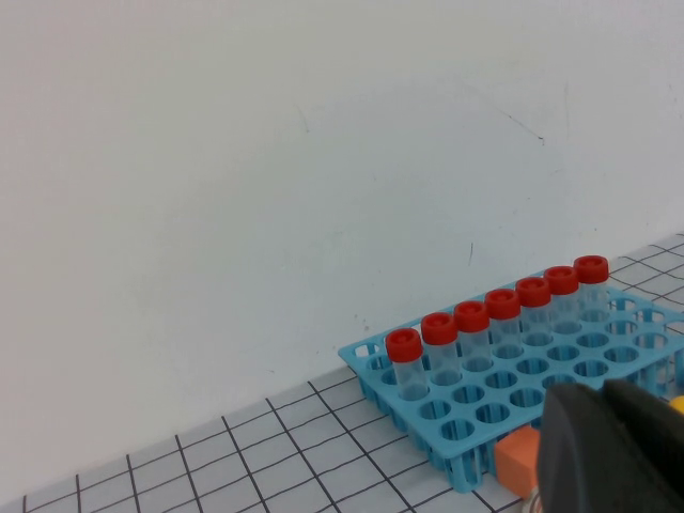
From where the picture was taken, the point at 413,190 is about 705 mm away.
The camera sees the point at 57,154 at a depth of 549 mm.
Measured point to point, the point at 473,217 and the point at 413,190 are 91 mm apart.
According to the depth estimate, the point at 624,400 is 102 mm from the camera.
